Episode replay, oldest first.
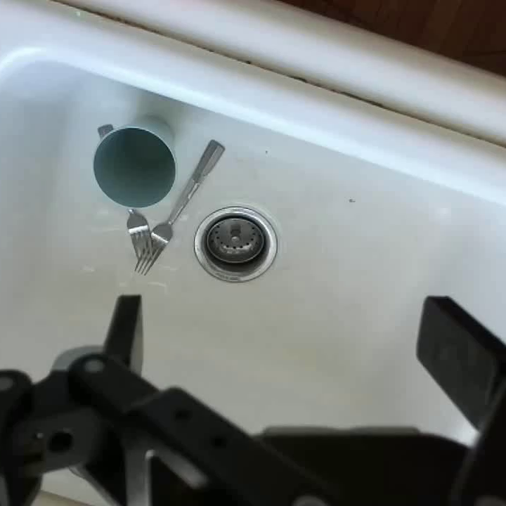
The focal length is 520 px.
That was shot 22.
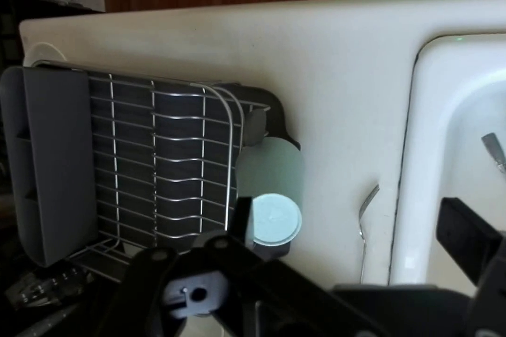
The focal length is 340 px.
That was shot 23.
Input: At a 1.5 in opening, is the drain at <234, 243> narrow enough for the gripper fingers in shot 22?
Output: No.
